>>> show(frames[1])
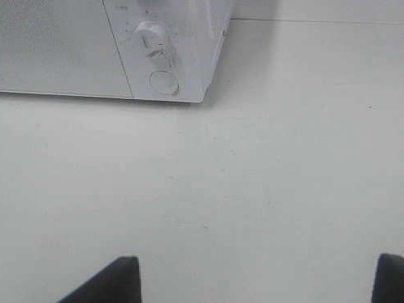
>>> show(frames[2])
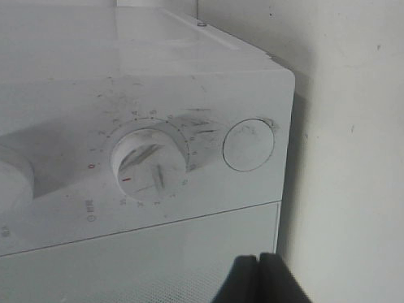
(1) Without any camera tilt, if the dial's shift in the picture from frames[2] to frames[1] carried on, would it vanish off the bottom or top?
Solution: Top.
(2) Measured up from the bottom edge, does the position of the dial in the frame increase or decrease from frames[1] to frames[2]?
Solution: Decrease.
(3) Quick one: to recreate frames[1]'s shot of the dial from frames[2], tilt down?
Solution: Yes.
